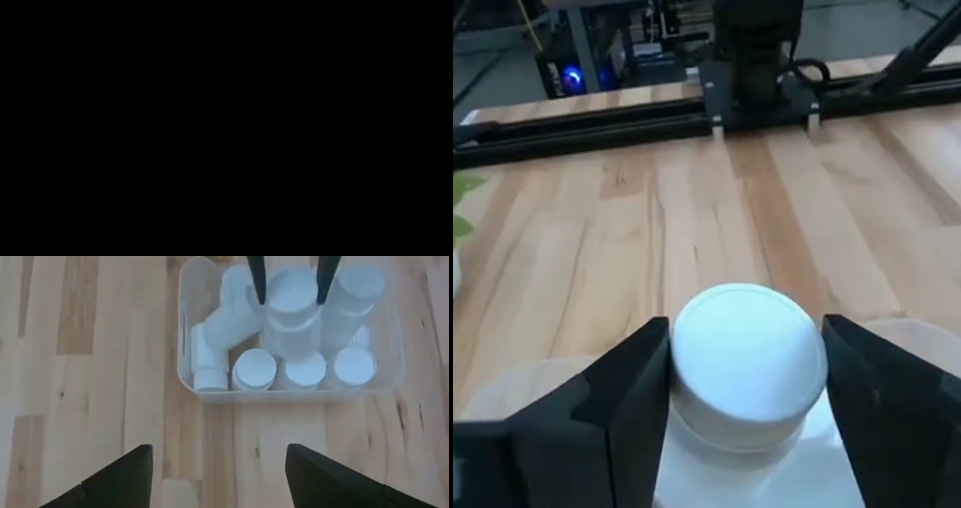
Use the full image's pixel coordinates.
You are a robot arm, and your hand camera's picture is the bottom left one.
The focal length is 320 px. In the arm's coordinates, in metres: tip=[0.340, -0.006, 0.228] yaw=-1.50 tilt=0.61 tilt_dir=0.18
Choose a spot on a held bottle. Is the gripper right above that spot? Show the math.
Held bottle: at (293, 293)
Spot straight below the gripper: (217, 473)
Offset right in the image: about 0.053 m
Offset up in the image: about 0.118 m
Image right, in the arm's axes = (cos(yaw), sin(yaw)) = (cos(-1.50), sin(-1.50)) = (0.071, -0.997)
Image up, in the arm's axes = (-sin(yaw), cos(yaw)) = (0.997, 0.071)
Move = offset right * image right + offset up * image up = 0.053 * (0.071, -0.997) + 0.118 * (0.997, 0.071) = (0.121, -0.044) m
Goal = tip + move = (0.340, -0.006) + (0.121, -0.044) = (0.461, -0.050) m
Distance to move = sqrt(0.121^2 + (-0.044)^2) = 0.129 m
Lined up (within 0.02 m)? 0.129 >= 0.02, so no
